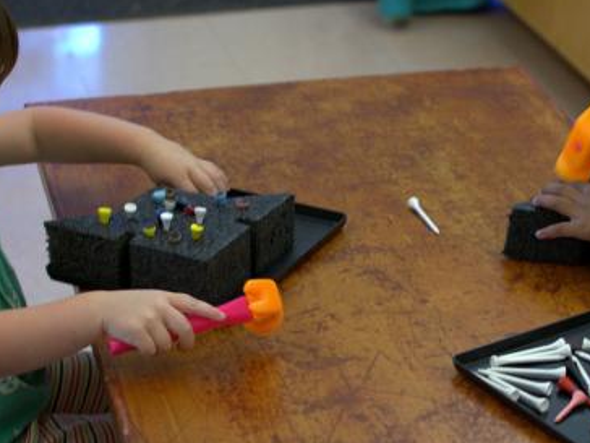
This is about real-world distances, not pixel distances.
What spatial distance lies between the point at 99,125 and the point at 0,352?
41cm

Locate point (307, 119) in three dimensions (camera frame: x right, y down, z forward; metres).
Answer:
(0.02, -0.13, 1.76)

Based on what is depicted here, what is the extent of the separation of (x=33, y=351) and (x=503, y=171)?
0.61m

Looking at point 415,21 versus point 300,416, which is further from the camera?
point 415,21

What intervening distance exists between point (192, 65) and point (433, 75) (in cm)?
203

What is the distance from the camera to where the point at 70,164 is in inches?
64.8

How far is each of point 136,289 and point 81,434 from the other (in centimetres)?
23

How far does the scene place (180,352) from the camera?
1.28m

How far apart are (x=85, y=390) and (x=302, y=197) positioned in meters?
0.33

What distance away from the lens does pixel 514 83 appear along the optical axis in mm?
1850

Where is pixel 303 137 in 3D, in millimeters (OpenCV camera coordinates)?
(11, -103, 1710)

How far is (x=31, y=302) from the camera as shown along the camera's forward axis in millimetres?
2650

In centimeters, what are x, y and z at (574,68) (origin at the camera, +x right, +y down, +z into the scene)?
(76, -41, 377)

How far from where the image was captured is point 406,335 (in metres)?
1.29

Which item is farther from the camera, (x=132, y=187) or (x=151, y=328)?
(x=132, y=187)

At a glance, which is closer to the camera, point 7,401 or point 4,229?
point 7,401

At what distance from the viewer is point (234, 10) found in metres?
4.25

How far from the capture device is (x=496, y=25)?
413 cm

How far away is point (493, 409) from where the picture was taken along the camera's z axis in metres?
1.17

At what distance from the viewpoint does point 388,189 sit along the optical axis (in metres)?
1.58

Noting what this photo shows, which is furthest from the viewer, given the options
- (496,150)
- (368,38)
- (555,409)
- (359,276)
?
(368,38)

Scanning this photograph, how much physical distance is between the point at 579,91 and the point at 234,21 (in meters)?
1.09

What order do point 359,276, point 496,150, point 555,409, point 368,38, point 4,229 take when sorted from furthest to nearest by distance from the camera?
point 368,38, point 4,229, point 496,150, point 359,276, point 555,409
